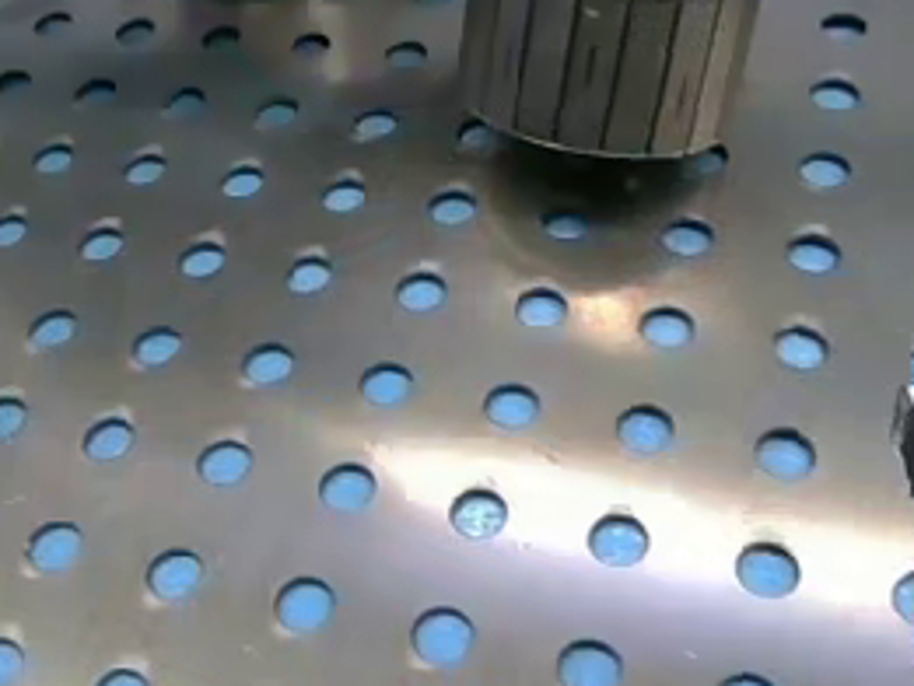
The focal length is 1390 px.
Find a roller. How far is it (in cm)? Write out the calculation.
Position in the image: (614, 43)
Edge pixels: (465, 1), (741, 70)
Size in pixels = √((741 − 465)² + (70 − 1)²) = 284 px
Real size ≈ 3.7 cm
Depth = focal length × real size ÷ size in pixels = 1390 × 3.7 ÷ 284 = 18.1 cm
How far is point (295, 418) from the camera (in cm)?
18.0
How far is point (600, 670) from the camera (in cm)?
15.1
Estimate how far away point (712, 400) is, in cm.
17.2
